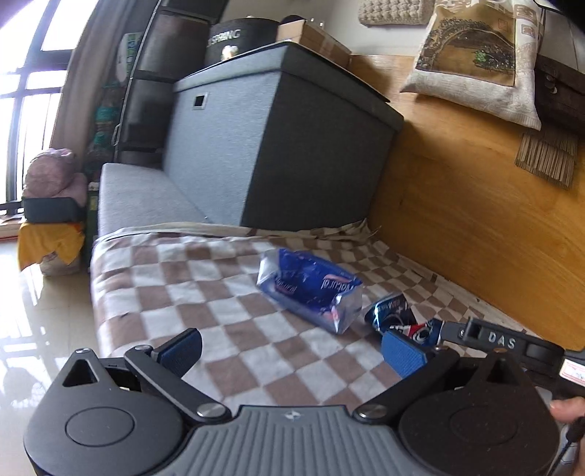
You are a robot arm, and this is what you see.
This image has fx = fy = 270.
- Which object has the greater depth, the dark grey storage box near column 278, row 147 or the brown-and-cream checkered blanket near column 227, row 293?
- The dark grey storage box
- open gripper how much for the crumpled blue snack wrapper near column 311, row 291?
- 7.6 cm
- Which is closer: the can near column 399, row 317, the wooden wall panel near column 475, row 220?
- The can
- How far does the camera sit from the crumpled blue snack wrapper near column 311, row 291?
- 33.5 cm
